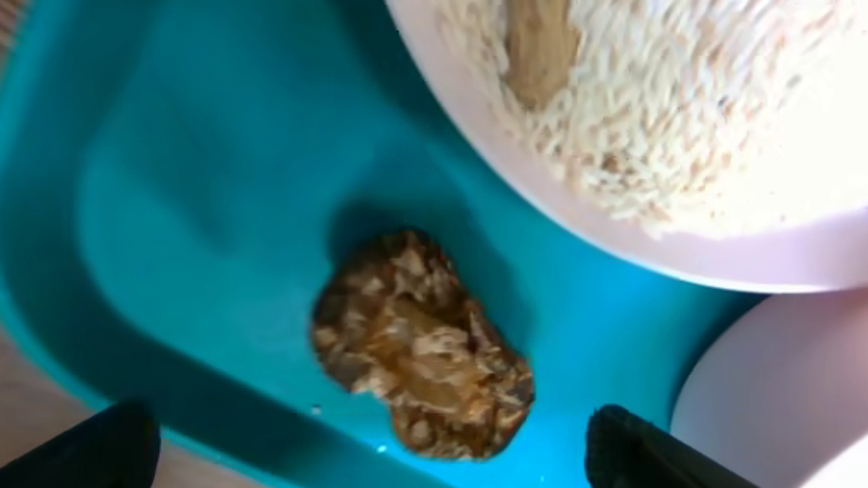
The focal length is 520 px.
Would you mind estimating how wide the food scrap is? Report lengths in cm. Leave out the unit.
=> 3.2
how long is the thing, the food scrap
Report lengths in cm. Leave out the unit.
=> 5.9
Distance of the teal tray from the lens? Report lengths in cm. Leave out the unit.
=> 11.7
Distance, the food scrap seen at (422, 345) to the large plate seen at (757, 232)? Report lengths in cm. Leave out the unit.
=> 8.1
